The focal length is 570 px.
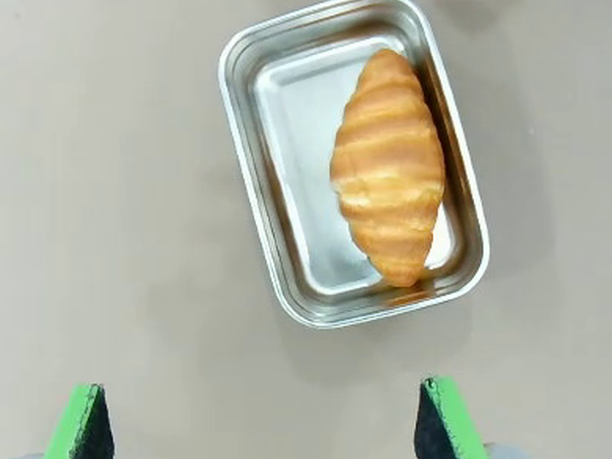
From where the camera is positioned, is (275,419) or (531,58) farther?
(275,419)

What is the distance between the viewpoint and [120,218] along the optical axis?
400 millimetres

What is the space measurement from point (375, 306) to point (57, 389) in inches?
10.45

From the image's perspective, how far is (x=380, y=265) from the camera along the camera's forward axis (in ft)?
1.159

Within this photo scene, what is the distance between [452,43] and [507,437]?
10.97 inches

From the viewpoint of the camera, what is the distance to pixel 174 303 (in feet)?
1.309

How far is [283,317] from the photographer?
390 mm

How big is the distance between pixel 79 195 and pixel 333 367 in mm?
226

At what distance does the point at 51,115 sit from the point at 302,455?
0.321m

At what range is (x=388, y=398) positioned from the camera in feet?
1.263

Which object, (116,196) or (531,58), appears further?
(116,196)

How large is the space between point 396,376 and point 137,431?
0.665ft

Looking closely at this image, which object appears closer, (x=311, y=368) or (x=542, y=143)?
(x=542, y=143)

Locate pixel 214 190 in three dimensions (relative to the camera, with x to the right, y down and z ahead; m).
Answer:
(-0.063, -0.027, 0.390)

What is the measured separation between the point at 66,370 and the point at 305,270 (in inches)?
8.23

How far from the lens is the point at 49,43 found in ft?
1.308

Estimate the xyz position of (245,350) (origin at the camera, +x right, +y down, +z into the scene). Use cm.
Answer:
(-4.2, 8.6, 39.5)

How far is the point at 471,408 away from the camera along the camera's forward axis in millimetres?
378

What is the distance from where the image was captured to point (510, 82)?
36.1 cm

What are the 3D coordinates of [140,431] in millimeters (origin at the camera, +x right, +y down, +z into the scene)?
(-126, 158, 409)

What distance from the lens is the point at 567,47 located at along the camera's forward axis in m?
0.354
